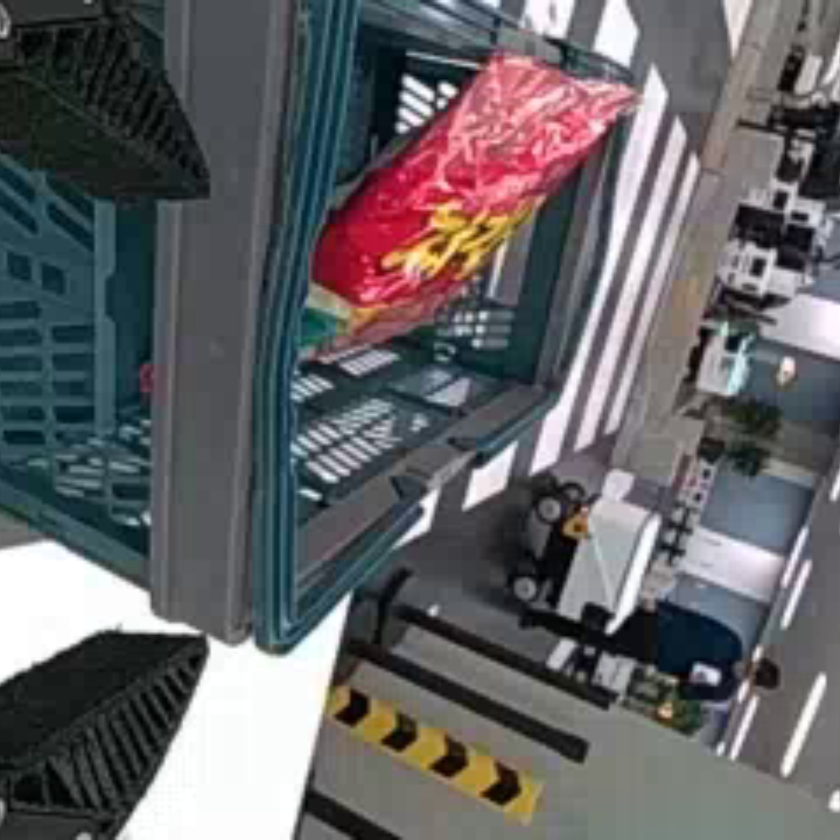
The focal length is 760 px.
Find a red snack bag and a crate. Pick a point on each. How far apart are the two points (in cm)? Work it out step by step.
Red snack bag: pixel (442, 204), depth ~ 31.0 cm
Crate: pixel (33, 267), depth ~ 23.1 cm
Gap across the image ~ 12.7 cm
Depth gap = 31.0 - 23.1 = 7.9 cm
Straight-line distance = sqrt(gap across the image**2 + depth gap**2) = sqrt(12.7**2 + 7.9**2) = 15.0 cm
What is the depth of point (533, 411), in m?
0.44
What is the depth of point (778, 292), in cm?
937.4
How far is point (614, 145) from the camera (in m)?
0.43
